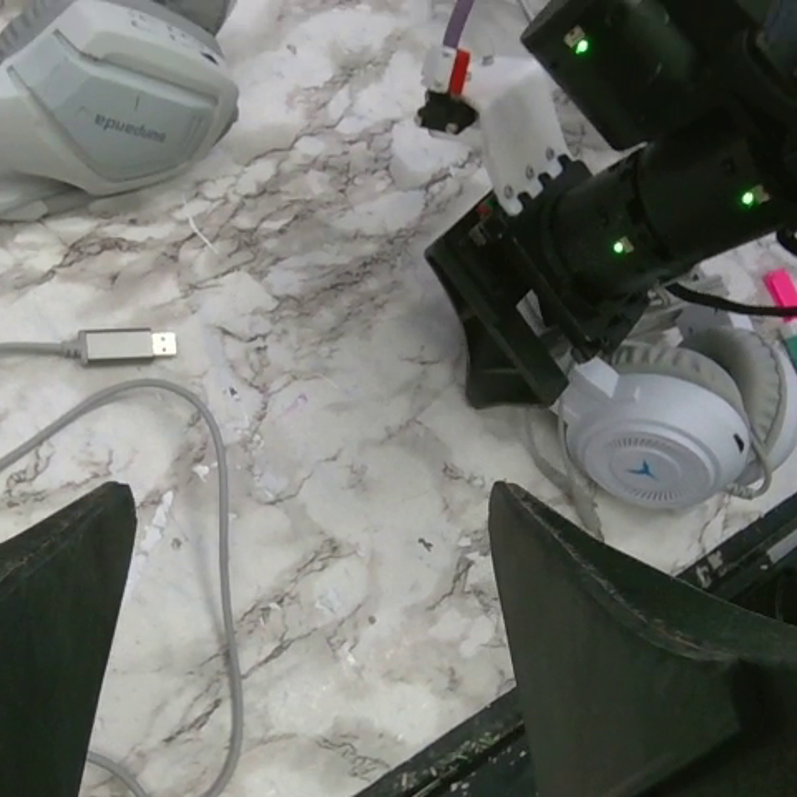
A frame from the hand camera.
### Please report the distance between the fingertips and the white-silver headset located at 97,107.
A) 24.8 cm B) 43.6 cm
A) 24.8 cm

